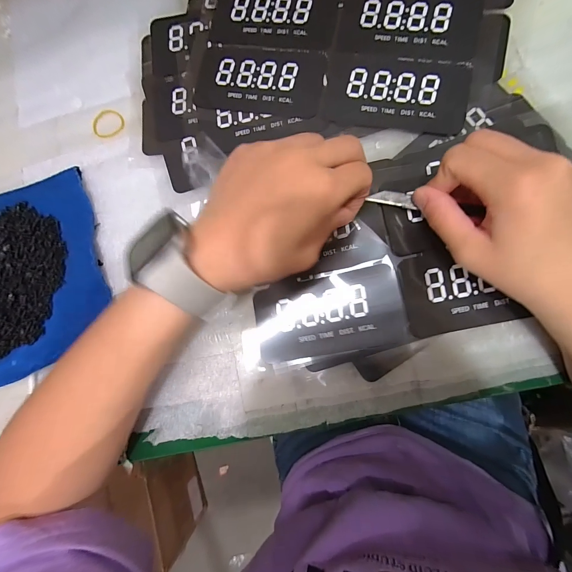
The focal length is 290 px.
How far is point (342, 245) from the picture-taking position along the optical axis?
0.759 ft

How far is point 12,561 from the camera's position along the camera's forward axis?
15.9 centimetres

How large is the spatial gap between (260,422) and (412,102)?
284mm

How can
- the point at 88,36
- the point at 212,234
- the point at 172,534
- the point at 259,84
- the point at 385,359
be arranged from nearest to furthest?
1. the point at 212,234
2. the point at 385,359
3. the point at 259,84
4. the point at 88,36
5. the point at 172,534

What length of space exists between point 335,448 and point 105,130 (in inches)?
17.14

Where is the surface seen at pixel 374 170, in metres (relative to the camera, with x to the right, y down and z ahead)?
(0.072, -0.093, 0.237)

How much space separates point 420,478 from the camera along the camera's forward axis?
311 millimetres

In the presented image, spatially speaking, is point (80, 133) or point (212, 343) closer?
point (212, 343)

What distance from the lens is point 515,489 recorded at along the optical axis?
0.35 meters

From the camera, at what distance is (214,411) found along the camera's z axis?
233mm

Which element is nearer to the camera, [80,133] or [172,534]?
[80,133]

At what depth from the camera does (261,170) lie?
0.540 feet

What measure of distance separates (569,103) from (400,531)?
359 mm

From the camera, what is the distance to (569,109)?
22.2 cm

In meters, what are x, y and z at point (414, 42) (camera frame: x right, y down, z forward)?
(0.106, -0.199, 0.242)

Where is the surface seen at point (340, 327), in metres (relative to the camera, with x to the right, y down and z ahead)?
(0.042, 0.032, 0.224)

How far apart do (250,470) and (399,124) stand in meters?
1.12

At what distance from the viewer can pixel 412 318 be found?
217 mm

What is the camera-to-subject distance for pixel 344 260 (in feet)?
0.76

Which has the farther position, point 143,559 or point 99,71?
point 99,71

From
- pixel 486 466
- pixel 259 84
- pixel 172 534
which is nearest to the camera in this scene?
pixel 259 84

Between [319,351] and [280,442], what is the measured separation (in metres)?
0.33

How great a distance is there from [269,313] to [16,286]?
0.732 ft
